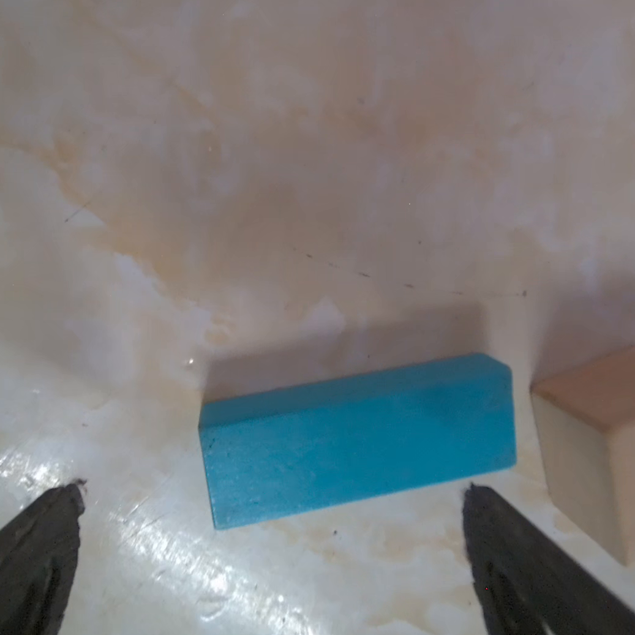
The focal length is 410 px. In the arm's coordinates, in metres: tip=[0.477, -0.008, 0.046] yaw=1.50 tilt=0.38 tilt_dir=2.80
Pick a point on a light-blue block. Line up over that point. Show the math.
Light-blue block: at (305, 447)
Going straight down, the gripper lands at: (255, 470)
Gap right in the picture ≈ 0.014 m
Gap up in the picture ≈ 0.005 m
Picture right, in the arm's axes = (cos(yaw), sin(yaw)) = (cos(1.50), sin(1.50)) = (0.071, 0.997)
Picture up, in the arm's axes = (-sin(yaw), cos(yaw)) = (-0.997, 0.071)
Move = gap right * picture right + gap up * picture up = 0.014 * (0.071, 0.997) + 0.005 * (-0.997, 0.071) = (-0.004, 0.014) m
Target = tip + move = (0.477, -0.008) + (-0.004, 0.014) = (0.473, 0.006) m
Length of the move = sqrt((-0.004)^2 + 0.014^2) = 0.015 m
Lined up to begin with (within 0.02 m)? 0.015 < 0.02, so yes
